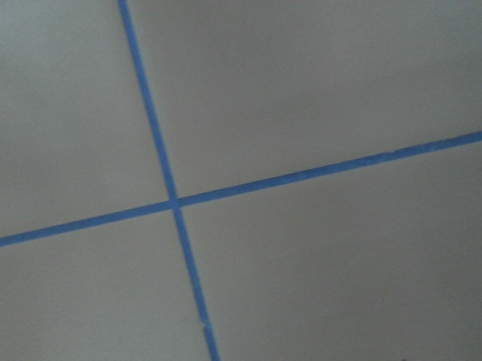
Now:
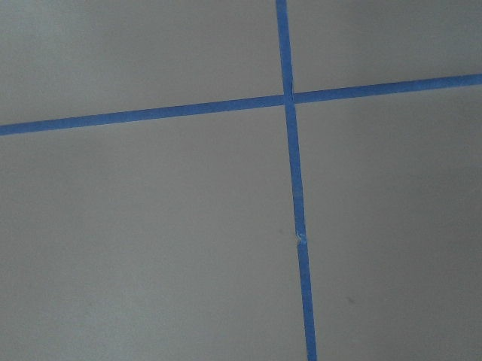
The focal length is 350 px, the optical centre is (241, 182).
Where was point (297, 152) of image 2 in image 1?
[190, 248]
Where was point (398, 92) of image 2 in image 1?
[267, 185]
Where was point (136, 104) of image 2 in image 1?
[46, 225]
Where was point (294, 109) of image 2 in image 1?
[181, 212]
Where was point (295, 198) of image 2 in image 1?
[194, 288]
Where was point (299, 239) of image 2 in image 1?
[204, 325]
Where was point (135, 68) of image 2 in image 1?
[40, 194]
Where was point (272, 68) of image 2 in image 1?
[156, 179]
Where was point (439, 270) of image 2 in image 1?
[332, 336]
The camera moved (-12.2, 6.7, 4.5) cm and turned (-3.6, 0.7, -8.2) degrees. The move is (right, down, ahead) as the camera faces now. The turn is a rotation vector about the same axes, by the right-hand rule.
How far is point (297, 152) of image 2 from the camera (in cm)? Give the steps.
In image 1: (190, 248)
Lens distortion: small
With the camera's turn undone = (190, 248) rotated by (3.6, -0.7, 8.2) degrees = (179, 217)
Shift in x = 179 - 297 = -118 px
Pixels from centre = 179 - 241 = -62 px
Depth = (focal length × move right - pixels from centre × move ahead) / shift = (350 × (-12.2) - (-62) × 4.5) / (-118) = (-4270 - (-279)) / (-118) = -3991 / (-118) = 33.8 cm
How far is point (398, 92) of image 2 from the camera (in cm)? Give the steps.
In image 1: (267, 185)
Lens distortion: small
With the camera's turn undone = (267, 185) rotated by (3.6, -0.7, 8.2) degrees = (264, 166)
Shift in x = 264 - 398 = -134 px
Pixels from centre = 264 - 241 = 23 px
Depth = (focal length × move right - pixels from centre × move ahead) / shift = (350 × (-12.2) - 23 × 4.5) / (-134) = (-4270 - 103.5) / (-134) = -4373.5 / (-134) = 32.6 cm
